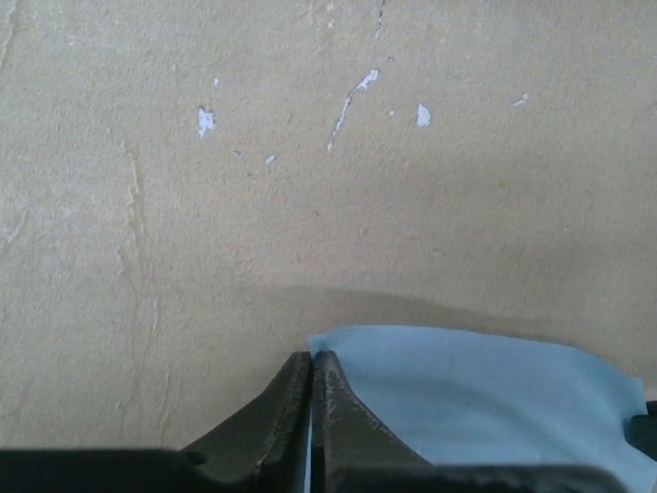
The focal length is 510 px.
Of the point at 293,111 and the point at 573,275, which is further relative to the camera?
the point at 573,275

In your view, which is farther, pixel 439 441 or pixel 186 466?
pixel 439 441

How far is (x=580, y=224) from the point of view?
185mm

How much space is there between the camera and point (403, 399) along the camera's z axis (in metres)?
0.167

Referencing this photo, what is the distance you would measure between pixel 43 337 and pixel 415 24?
0.156 metres

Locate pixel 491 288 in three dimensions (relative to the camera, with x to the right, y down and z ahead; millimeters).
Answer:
(59, 15, 180)

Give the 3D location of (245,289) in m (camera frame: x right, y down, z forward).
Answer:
(-0.027, 0.014, 0.165)

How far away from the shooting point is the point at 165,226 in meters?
0.160

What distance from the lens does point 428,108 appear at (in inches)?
6.81

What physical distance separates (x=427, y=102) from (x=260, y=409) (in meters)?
0.120

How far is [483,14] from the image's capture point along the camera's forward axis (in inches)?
6.87

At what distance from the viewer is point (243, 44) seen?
162 millimetres

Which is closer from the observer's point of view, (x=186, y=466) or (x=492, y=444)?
(x=186, y=466)

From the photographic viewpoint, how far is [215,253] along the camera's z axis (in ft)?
0.535

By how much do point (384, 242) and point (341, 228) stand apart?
0.62 inches

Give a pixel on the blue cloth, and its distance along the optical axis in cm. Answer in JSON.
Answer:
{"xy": [478, 390], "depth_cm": 17.0}

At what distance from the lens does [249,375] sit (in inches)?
6.57

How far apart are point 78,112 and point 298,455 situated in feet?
0.417
